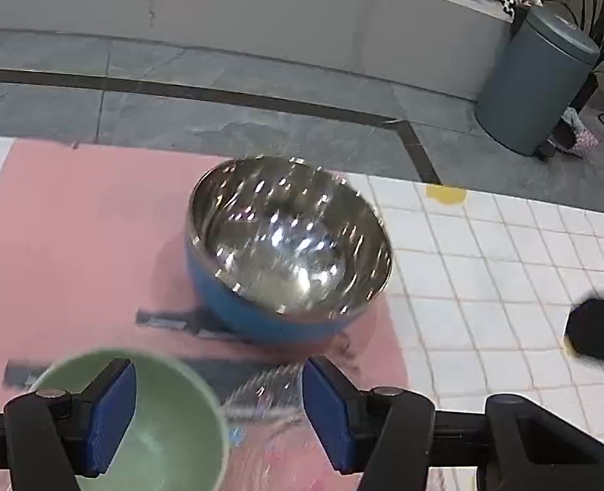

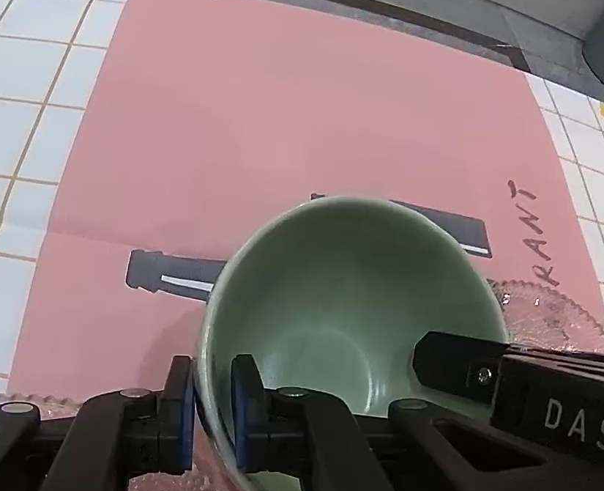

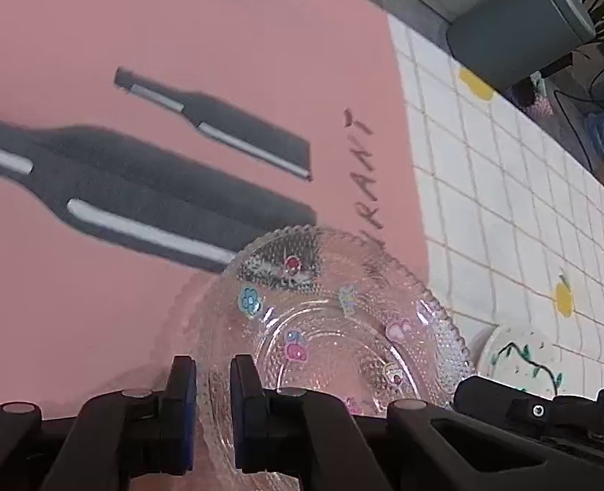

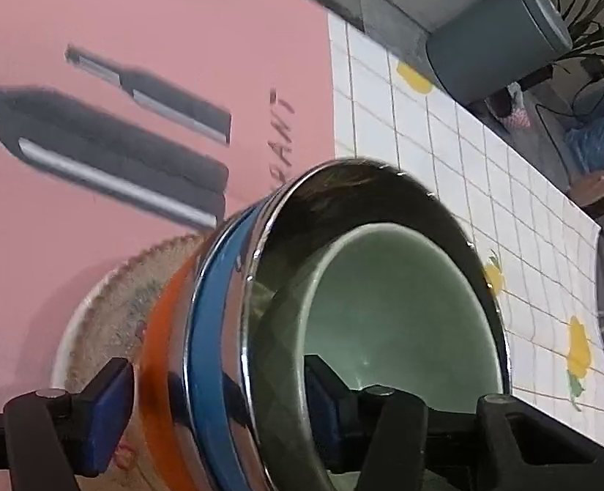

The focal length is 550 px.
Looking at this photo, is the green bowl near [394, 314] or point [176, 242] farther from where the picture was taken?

Point [176, 242].

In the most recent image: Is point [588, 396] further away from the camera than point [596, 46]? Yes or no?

No.

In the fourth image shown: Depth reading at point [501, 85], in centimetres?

Around 149.4 centimetres.

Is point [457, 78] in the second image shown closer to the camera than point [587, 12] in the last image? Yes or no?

Yes.

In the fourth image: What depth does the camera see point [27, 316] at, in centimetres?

Around 18.8 centimetres.

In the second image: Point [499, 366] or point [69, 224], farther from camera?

Point [69, 224].

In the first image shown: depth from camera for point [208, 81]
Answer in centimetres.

Around 125.9 centimetres.

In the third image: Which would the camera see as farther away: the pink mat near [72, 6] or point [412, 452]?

The pink mat near [72, 6].

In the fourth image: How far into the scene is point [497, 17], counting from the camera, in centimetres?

Around 134.6 centimetres.

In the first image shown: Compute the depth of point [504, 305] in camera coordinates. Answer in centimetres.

Around 44.3 centimetres.

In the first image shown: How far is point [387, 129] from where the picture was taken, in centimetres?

Around 136.1 centimetres.

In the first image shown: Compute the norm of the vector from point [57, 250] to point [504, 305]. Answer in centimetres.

Around 35.5 centimetres.

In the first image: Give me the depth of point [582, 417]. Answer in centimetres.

Around 38.9 centimetres.

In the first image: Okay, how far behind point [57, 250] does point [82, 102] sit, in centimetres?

Around 73.3 centimetres.

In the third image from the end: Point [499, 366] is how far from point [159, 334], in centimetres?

Around 12.4 centimetres.

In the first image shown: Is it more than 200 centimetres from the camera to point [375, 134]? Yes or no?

No.

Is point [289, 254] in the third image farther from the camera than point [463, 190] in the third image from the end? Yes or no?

No.

